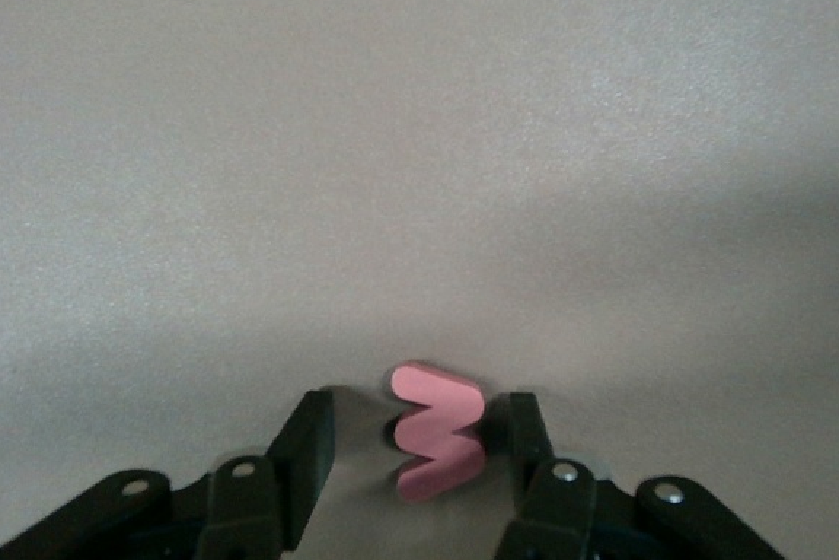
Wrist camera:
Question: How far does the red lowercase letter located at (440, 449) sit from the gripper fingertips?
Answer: 1.7 centimetres.

